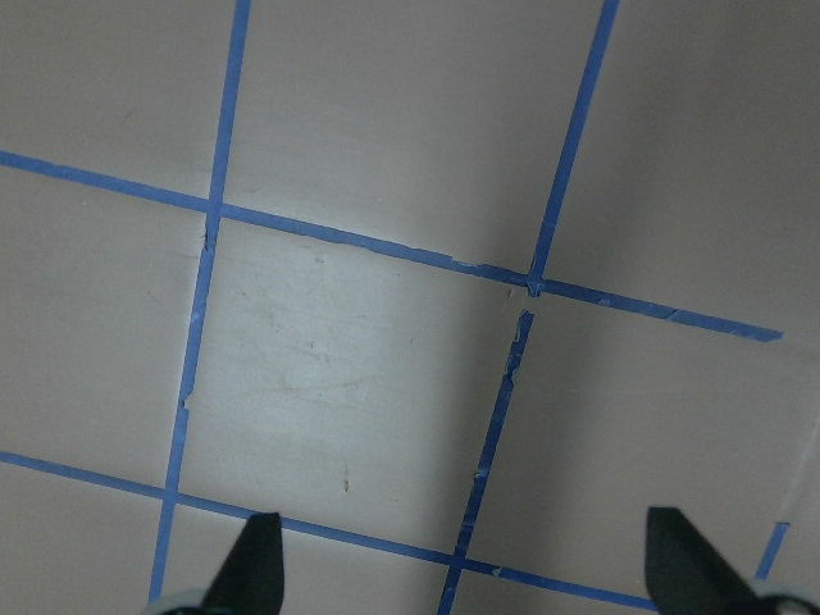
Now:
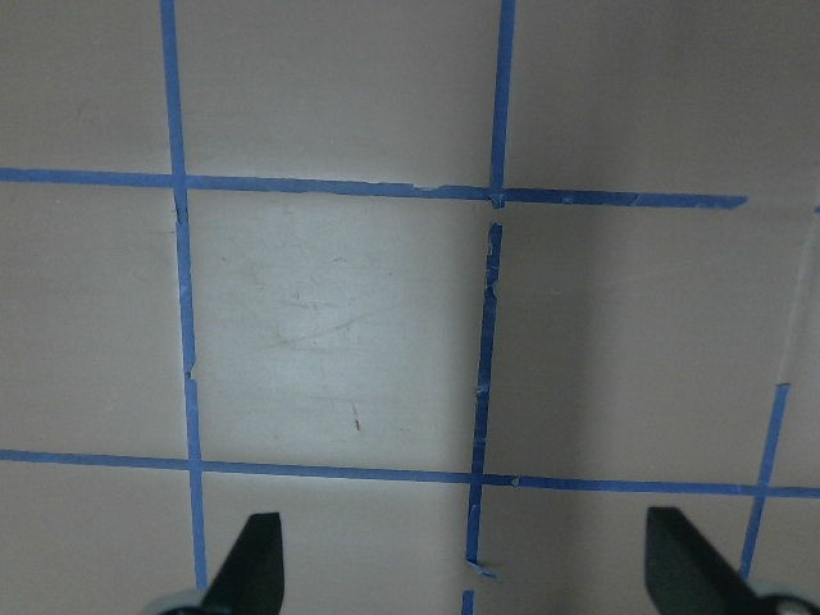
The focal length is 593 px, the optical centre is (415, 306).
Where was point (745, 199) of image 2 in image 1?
[780, 334]
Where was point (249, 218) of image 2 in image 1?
[278, 258]
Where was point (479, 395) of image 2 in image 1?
[477, 479]
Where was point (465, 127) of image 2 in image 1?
[516, 211]
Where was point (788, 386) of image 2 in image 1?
[787, 525]
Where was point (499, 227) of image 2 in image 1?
[530, 315]
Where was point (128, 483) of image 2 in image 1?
[96, 501]
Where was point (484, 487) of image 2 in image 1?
[464, 572]
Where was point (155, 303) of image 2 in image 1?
[163, 324]
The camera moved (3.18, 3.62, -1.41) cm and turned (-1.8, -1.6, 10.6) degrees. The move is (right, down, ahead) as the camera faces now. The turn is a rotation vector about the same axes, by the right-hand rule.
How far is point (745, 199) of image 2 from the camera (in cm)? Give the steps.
In image 1: (780, 334)
Lens distortion: small
With the camera's turn undone = (780, 334) rotated by (1.8, 1.6, -10.6) degrees = (801, 245)
Disparity in x = 801 - 745 = 56 px
Pixels from centre = 801 - 415 = 386 px
Depth = (focal length * move right - pixels from centre * move ahead) / disparity = (593 * 3.18 - 386 * (-1.41)) / 56 = (1885.74 - (-544.26)) / 56 = 2430 / 56 = 43.4 cm
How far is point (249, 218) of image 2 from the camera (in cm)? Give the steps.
In image 1: (278, 258)
Lens distortion: small
With the camera's turn undone = (278, 258) rotated by (1.8, 1.6, -10.6) degrees = (287, 264)
Disparity in y = 264 - 218 = 46 px
Pixels from centre = 264 - 306 = -42 px
Depth = (focal length * move down - pixels from centre * move ahead) / disparity = (593 * 3.62 - (-42) * (-1.41)) / 46 = (2146.66 - 59.22) / 46 = 2087.44 / 46 = 45.4 cm
